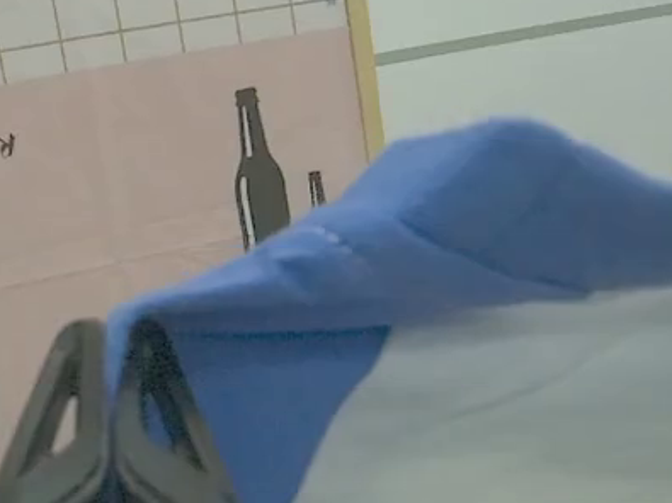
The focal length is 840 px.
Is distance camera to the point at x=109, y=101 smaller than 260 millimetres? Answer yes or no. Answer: No
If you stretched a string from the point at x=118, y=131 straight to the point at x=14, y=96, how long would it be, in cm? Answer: About 8.5 centimetres.
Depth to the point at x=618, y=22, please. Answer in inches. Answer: Approximately 37.1 inches.
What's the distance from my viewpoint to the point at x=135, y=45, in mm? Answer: That's 631 millimetres.
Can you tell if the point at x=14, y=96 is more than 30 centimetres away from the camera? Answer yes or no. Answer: Yes
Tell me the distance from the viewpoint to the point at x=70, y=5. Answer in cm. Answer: It's about 60.6 centimetres away.
